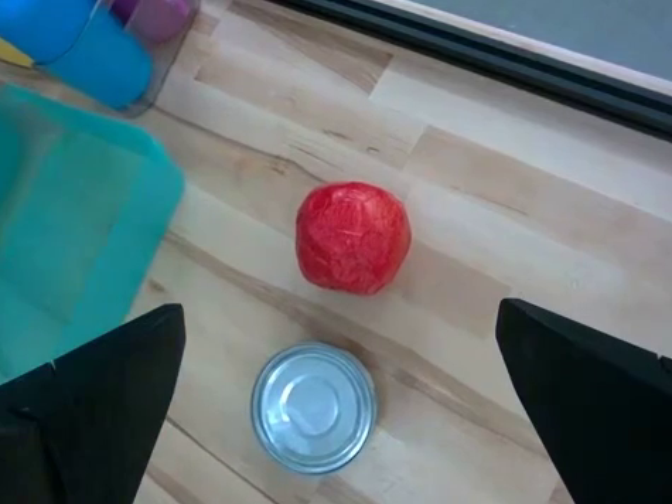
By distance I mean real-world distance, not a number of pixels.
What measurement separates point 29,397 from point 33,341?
41.4 cm

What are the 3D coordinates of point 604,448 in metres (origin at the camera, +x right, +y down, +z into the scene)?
(0.044, 0.032, 0.078)

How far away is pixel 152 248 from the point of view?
1.268 ft

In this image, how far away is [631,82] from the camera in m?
0.337

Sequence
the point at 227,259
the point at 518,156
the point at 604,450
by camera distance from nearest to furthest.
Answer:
the point at 604,450 → the point at 518,156 → the point at 227,259

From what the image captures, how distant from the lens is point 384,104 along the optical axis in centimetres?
37.7

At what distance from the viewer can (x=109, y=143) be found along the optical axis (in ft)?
1.391

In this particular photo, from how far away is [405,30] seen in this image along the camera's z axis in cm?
37.3

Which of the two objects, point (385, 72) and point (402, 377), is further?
point (385, 72)

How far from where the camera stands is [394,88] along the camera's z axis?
0.378m

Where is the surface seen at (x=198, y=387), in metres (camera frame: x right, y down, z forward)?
(-0.109, 0.107, 0.359)

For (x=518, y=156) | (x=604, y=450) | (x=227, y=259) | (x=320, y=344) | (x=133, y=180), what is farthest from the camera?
(x=133, y=180)

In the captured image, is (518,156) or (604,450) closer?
(604,450)

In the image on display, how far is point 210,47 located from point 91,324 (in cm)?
27.2

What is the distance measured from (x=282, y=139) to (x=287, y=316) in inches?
5.89

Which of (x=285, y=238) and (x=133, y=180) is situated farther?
(x=133, y=180)

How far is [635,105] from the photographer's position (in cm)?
32.6

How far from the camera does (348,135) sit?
1.239ft

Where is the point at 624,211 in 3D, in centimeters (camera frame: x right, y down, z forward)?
(19.7, -2.8, 32.5)

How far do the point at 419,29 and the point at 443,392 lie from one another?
28.1cm

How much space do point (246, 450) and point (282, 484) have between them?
36 millimetres

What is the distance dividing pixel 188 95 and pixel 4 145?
181 mm

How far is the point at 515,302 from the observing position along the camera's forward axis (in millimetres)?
106
